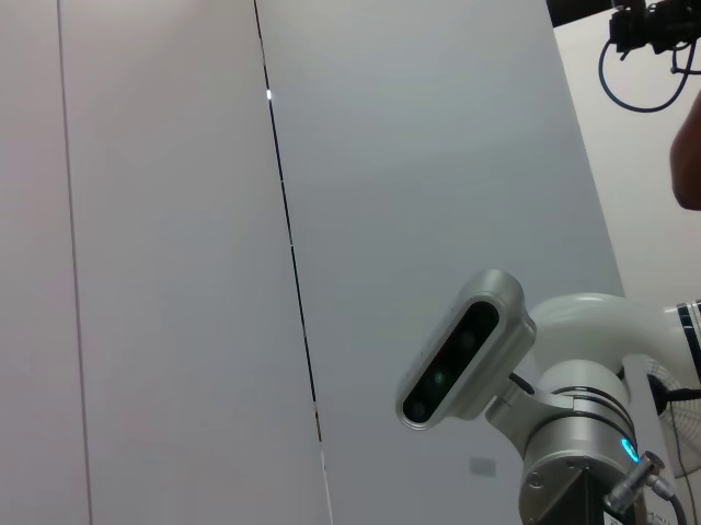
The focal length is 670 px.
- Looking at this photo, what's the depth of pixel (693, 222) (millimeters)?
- 2431 mm, roughly.
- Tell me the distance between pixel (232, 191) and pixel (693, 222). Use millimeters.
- Best guess: 2126 mm.
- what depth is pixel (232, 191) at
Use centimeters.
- That's 83.3 cm.
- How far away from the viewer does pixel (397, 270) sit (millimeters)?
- Roughly 890 mm from the viewpoint.
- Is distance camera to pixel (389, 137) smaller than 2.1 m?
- Yes.
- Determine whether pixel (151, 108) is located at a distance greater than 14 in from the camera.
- Yes.
